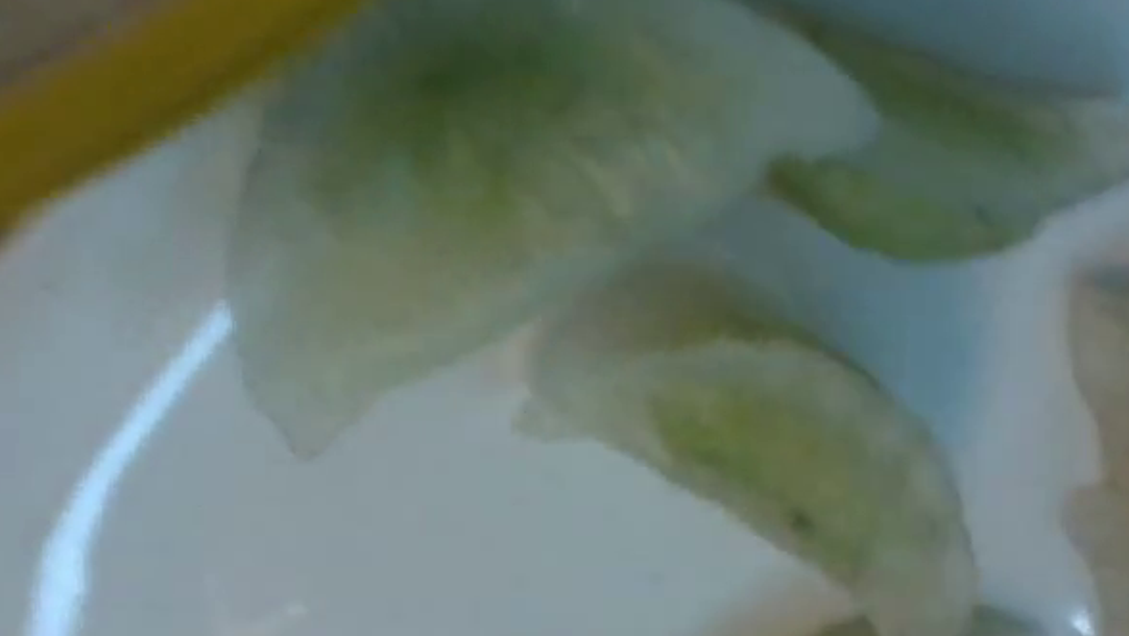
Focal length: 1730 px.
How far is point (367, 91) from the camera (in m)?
0.162
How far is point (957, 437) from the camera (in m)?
0.192
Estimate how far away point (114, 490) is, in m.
0.187
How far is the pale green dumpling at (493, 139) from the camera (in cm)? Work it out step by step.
True span ≈ 5.6 cm
Edges: (229, 290), (733, 3)
Span in pixels = √((733 - 229)² + (290 - 3)²) = 580 px
Distance = focal length × true span / span in pixels = 1730 × 5.6 / 580 = 16.7 cm
